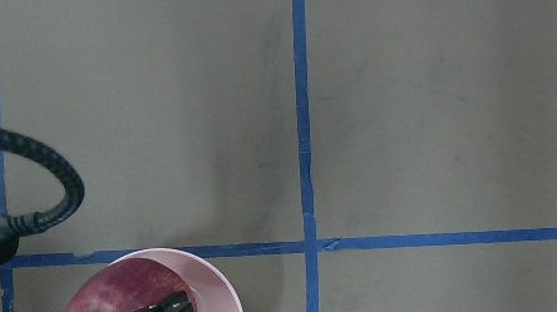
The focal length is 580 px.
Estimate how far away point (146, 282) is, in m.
0.370
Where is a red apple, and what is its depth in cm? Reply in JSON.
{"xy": [131, 285], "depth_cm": 36.4}
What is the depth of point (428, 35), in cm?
47.0
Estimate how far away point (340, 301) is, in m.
0.482
